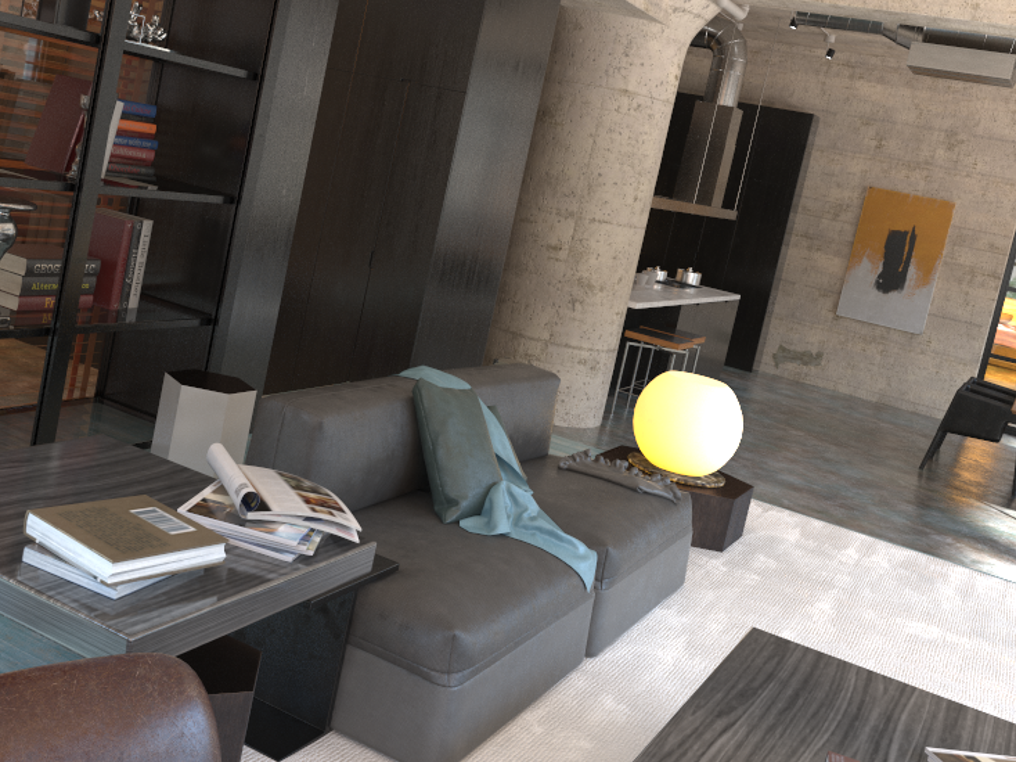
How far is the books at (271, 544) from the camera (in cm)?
261.7
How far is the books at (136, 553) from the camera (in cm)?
224.2
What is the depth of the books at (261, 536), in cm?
260.5
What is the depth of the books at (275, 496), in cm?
266.6
